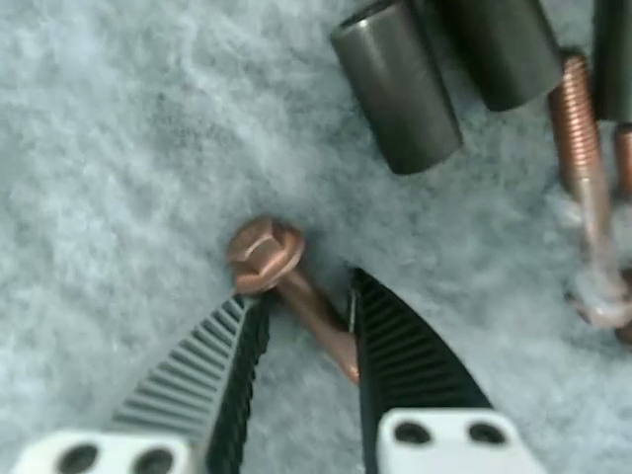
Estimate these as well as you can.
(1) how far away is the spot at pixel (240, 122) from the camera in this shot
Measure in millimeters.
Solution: 98 mm
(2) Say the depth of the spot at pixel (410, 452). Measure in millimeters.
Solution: 70 mm
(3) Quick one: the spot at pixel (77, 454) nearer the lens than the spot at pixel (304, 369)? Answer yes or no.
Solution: Yes
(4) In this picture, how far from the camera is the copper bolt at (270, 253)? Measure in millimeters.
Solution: 100 mm
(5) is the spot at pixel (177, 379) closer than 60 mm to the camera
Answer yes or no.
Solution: No
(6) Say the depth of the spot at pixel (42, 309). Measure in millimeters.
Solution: 115 mm
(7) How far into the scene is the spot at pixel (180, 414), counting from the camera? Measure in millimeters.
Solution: 81 mm
